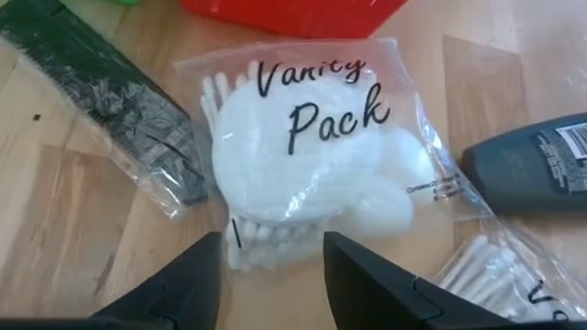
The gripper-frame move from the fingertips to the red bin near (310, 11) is 0.017 metres right, 0.074 metres up and 0.071 metres forward.
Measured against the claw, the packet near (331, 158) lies right.
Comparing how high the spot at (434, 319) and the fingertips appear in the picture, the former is lower.
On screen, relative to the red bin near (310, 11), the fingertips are lower.
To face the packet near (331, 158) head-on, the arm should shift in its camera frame up.
